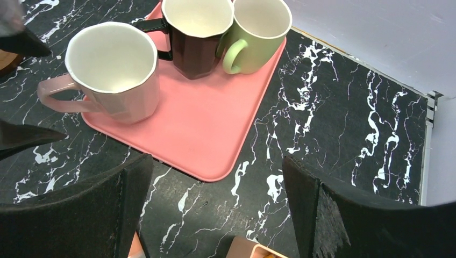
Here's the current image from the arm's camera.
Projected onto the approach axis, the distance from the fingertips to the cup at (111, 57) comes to 13.2 cm.
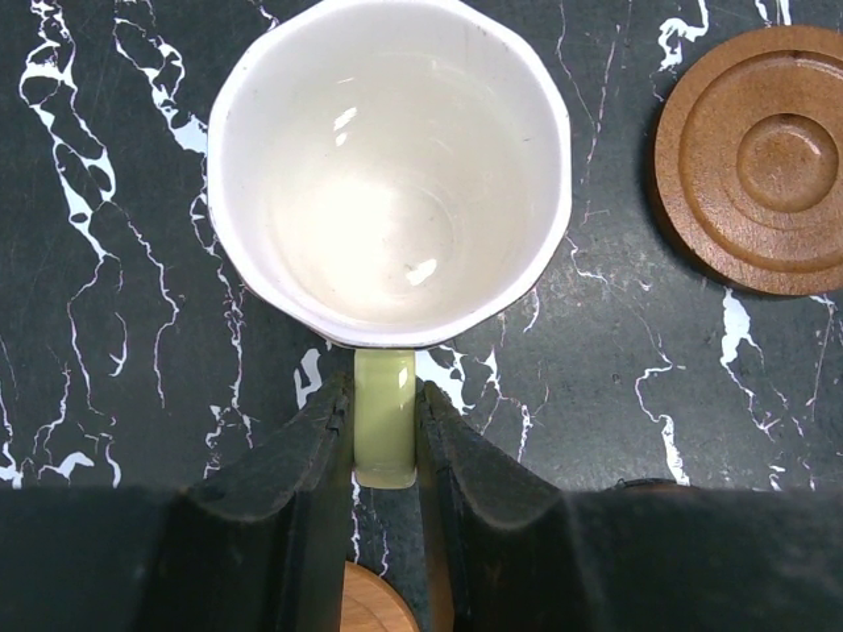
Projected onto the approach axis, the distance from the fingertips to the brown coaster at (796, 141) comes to 12.3 cm.
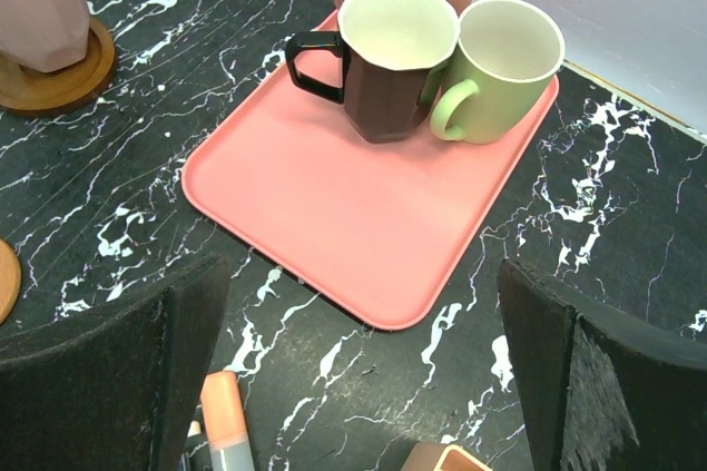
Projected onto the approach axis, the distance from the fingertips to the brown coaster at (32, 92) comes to 24.3 cm.
